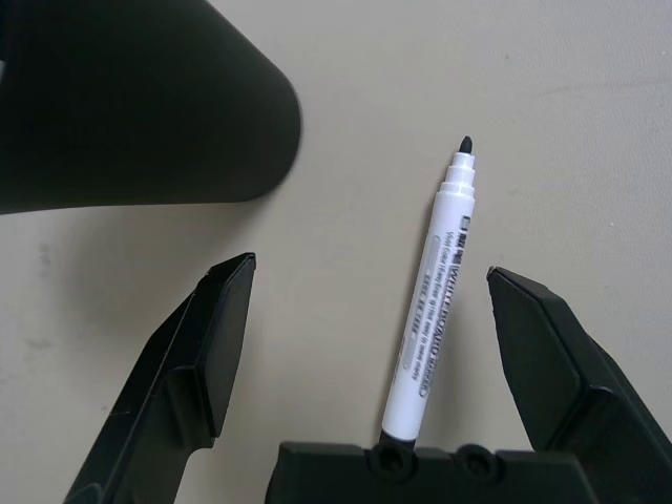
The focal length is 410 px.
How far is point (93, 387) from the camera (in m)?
0.213
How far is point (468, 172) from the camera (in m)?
0.146
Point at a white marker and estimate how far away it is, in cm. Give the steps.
Pixel: (454, 204)
Opposite edges: (415, 285), (452, 294)
Size in the image = √((452 − 415)² + (294 − 285)²) = 38 px
True size ≈ 1.4 cm
Distance from the camera = focal length × true size / size in the image = 410 × 1.4 / 38 = 15.1 cm
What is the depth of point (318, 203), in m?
0.166
